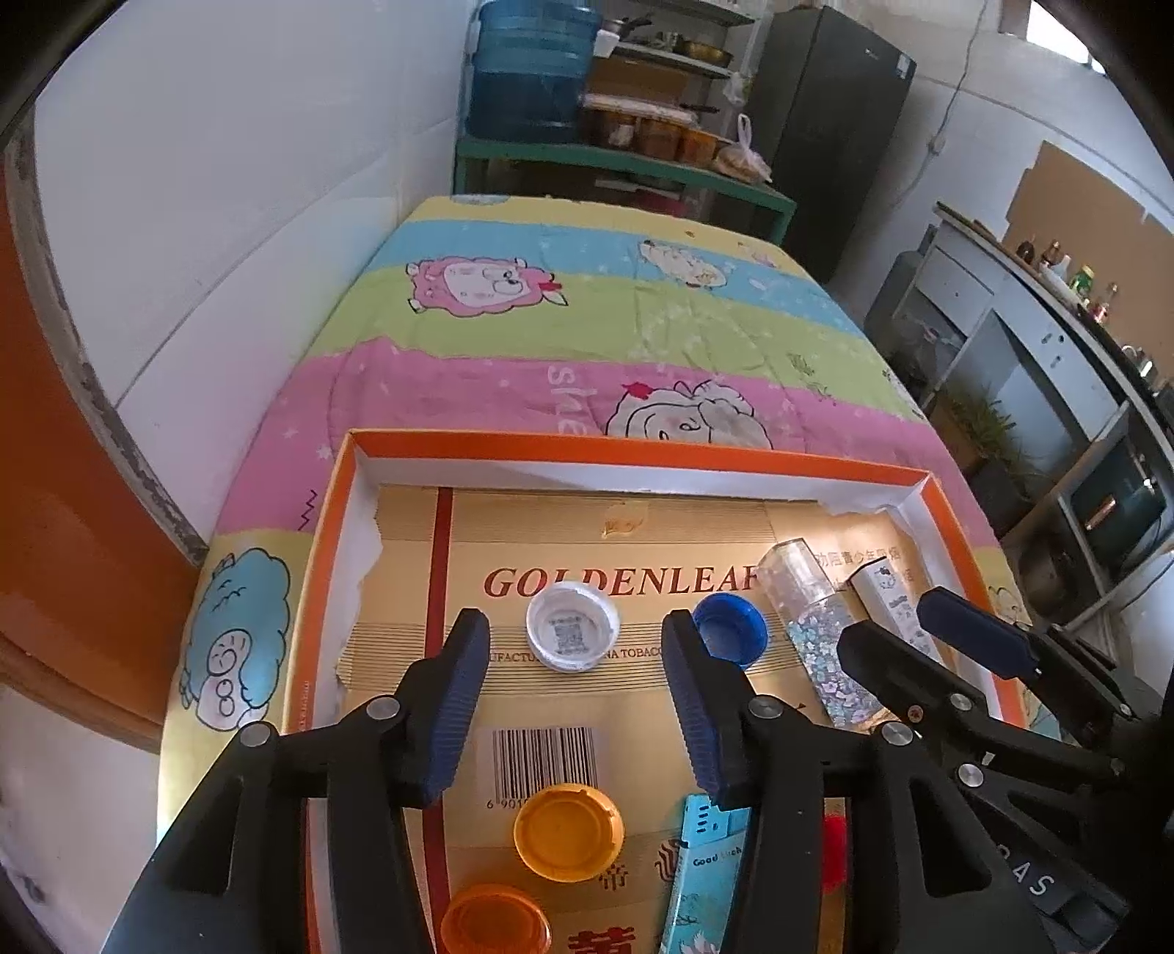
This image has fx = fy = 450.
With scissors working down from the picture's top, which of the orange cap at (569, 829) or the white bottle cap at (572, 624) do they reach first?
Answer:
the white bottle cap
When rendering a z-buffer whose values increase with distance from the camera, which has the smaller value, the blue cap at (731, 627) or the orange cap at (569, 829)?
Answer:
the orange cap
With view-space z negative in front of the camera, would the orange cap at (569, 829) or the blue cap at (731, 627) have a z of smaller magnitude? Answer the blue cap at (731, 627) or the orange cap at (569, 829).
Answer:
the orange cap
